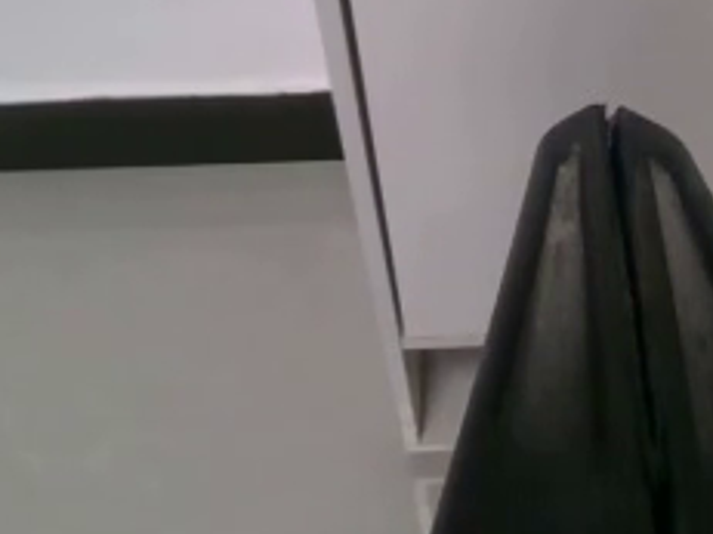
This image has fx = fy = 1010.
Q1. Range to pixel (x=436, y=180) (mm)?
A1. 339 mm.

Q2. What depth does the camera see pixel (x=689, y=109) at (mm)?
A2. 307 mm.

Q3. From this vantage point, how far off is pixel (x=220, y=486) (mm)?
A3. 522 mm.

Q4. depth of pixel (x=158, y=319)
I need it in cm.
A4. 58 cm.

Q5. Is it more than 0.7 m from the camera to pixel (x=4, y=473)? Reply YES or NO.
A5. NO.

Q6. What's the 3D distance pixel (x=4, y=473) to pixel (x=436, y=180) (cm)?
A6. 31 cm.

